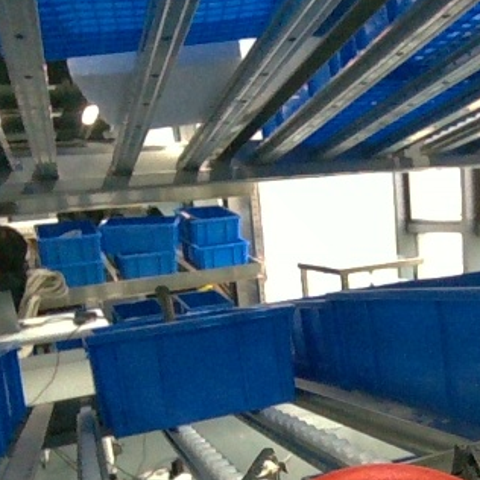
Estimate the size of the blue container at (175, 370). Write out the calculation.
Actual size ≈ 31.7 cm
Edges: (96, 385), (289, 349)
Size in pixels = √((289 − 96)² + (385 − 349)²) = 196 px
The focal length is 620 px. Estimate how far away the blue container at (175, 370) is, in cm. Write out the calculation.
Depth = focal length × actual size / size in pixels = 620 × 31.7 / 196 = 100.3 cm
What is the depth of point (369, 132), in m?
1.212
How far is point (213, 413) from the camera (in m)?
1.030
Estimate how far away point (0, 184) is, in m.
1.182
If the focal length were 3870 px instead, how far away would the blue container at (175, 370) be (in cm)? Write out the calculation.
Depth = focal length × actual size / size in pixels = 3870 × 31.7 / 196 = 625.9 cm
